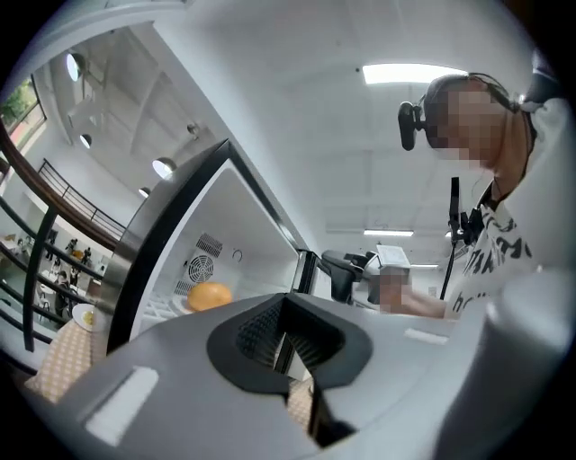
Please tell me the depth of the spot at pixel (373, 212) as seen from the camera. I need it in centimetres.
356.9 centimetres

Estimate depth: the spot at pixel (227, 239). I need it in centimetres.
43.0 centimetres

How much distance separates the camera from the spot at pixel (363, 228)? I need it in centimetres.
430.3 centimetres

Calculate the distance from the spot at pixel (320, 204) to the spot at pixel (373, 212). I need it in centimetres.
160.6 centimetres

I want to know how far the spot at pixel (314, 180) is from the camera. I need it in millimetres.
3345 millimetres

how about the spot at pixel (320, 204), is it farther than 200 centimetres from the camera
yes

